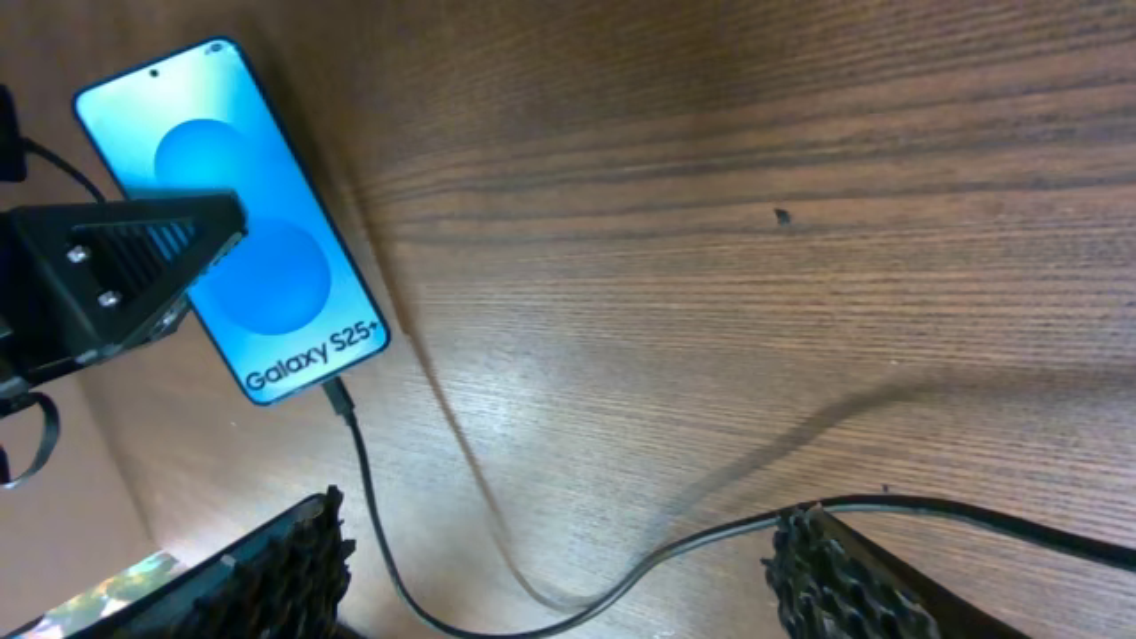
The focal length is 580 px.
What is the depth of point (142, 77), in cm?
25.5
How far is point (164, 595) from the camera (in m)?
0.062
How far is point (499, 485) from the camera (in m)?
0.286
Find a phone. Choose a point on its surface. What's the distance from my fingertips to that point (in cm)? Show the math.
Where the fingertips would meet: pixel (561, 529), depth ≈ 9.5 cm
Phone: pixel (180, 123), depth ≈ 26.0 cm
Ahead = object depth − fingertip depth = 26.0 − 9.5 = 16.5 cm
Right of the fingertips ≈ -17.4 cm
Down from the fingertips ≈ -12.3 cm
Straight-line distance = √(ahead² + right² + down²) = √(16.5² + (-17.4)² + (-12.3)²) = 26.9 cm
